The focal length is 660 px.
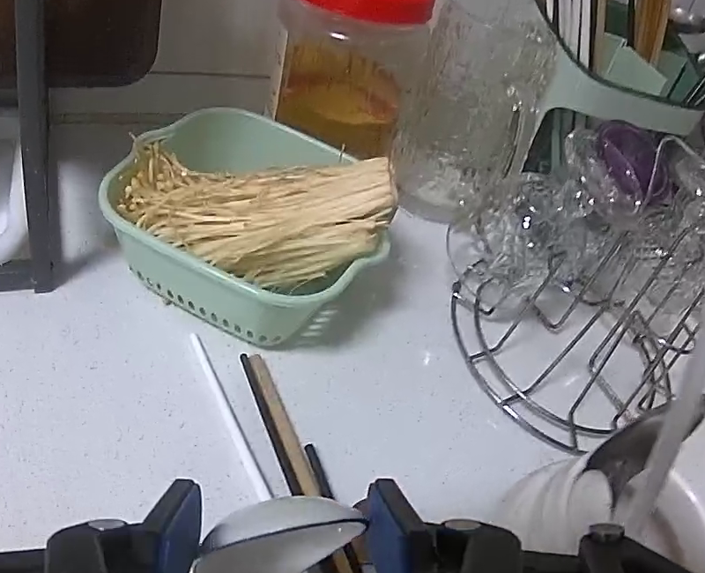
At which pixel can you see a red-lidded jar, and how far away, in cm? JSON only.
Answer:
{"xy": [357, 42], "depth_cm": 36.7}

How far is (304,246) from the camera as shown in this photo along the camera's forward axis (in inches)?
12.88

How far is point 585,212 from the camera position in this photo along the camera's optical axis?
348 millimetres

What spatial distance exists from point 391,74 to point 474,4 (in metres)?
0.12

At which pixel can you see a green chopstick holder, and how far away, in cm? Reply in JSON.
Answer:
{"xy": [613, 42], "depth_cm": 45.2}

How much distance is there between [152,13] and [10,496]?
0.860ft

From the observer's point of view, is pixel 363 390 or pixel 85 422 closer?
pixel 85 422

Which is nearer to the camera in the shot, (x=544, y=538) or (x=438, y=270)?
(x=544, y=538)

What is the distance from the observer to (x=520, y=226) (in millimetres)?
357

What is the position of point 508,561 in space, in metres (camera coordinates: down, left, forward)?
(0.040, -0.024, 0.091)

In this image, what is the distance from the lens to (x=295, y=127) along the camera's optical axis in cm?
40.4

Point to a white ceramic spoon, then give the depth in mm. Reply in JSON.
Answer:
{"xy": [263, 563], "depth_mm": 149}

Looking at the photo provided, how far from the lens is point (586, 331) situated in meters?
0.42

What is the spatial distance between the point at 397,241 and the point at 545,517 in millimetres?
284

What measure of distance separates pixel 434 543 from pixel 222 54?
41.6cm

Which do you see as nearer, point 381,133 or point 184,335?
point 184,335

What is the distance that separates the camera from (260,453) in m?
0.31

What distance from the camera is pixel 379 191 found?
324 mm

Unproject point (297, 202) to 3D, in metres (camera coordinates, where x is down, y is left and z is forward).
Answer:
(-0.043, 0.027, 0.332)

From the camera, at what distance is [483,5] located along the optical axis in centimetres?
44.7
